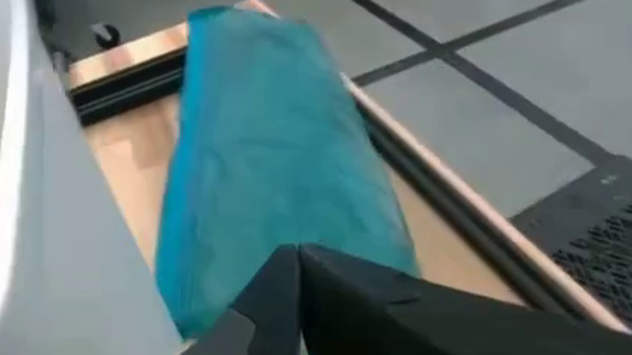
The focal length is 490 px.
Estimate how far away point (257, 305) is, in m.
0.08
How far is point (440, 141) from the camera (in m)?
1.59
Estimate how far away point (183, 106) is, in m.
0.55
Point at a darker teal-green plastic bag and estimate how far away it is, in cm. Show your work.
Location: (278, 177)
Opposite edges: (168, 181), (363, 127)
Size in the image = √((363 - 168)² + (181 - 127)²) = 202 px
True size ≈ 20.1 cm
Distance from the camera = focal length × true size / size in the image = 490 × 20.1 / 202 = 48.8 cm
